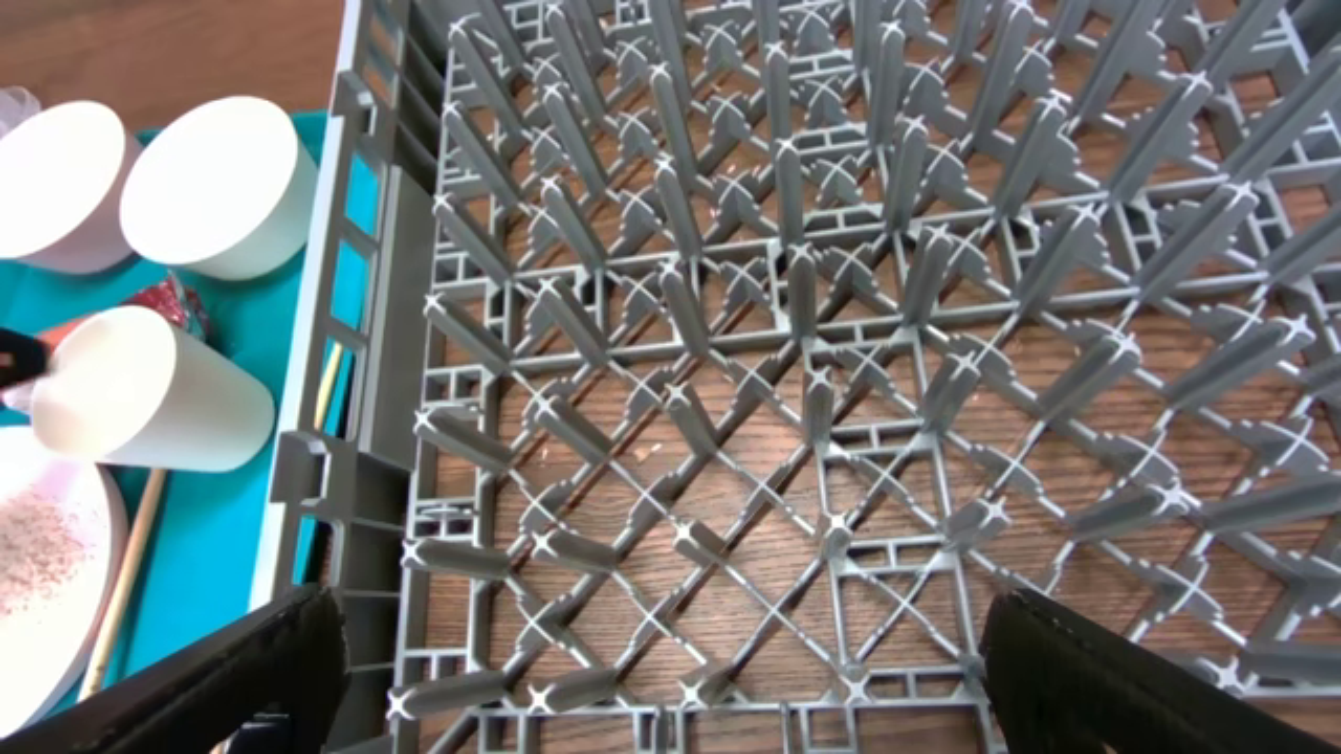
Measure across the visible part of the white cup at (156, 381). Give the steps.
Actual size ≈ 7.2 cm
Edges: (145, 465), (165, 320)
Size in the image = √((165 - 145)² + (465 - 320)²) = 146 px
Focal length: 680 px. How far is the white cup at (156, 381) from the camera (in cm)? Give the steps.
Distance = focal length · actual size / size in the image = 680 · 7.2 / 146 = 33.5 cm
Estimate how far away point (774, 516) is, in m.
0.322
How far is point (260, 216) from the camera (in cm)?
39.1
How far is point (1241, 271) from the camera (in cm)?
31.3
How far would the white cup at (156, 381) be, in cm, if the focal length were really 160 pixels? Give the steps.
Distance = focal length · actual size / size in the image = 160 · 7.2 / 146 = 7.9 cm
